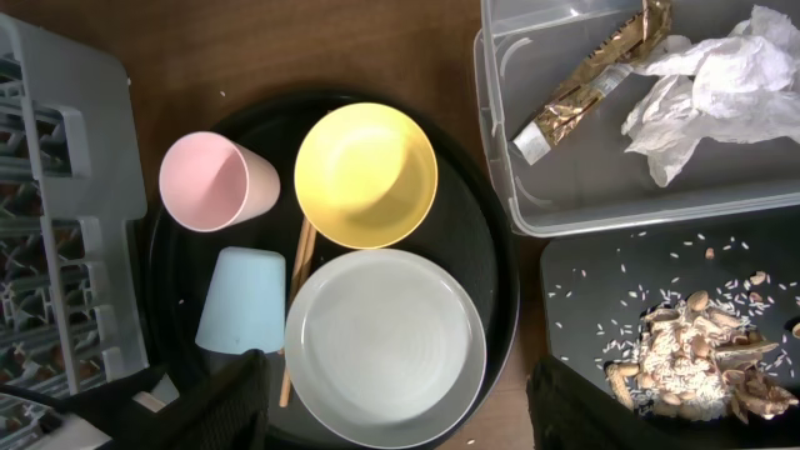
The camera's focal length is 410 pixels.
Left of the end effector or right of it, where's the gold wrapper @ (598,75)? right
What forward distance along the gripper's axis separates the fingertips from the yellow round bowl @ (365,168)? approx. 29.2 cm
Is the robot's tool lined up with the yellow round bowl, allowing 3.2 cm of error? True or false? false
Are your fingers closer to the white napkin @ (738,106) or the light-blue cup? the light-blue cup
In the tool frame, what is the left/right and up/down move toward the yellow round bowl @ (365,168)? left by 3.1 cm / down by 3.8 cm
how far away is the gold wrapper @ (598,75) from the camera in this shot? approx. 33.0 cm
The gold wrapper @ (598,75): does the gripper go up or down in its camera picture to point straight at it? up
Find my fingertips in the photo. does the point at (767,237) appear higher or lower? higher
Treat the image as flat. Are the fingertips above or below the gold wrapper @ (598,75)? below
